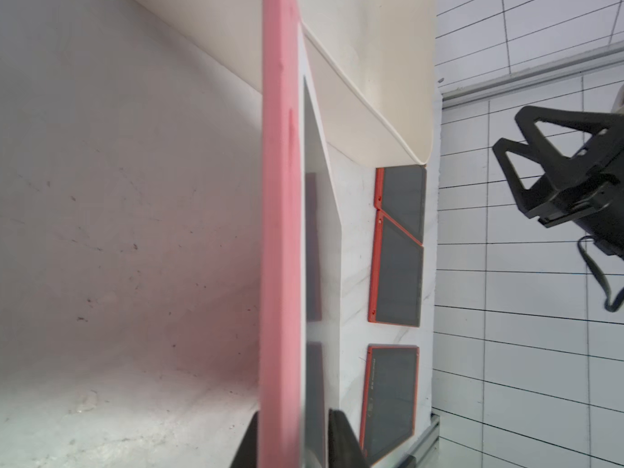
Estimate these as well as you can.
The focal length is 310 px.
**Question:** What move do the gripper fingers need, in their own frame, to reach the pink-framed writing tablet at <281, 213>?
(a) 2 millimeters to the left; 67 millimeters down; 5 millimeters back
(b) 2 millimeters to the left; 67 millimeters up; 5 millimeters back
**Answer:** (b)

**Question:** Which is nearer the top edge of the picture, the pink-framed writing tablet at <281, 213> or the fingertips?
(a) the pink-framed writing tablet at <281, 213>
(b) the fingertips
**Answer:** (a)

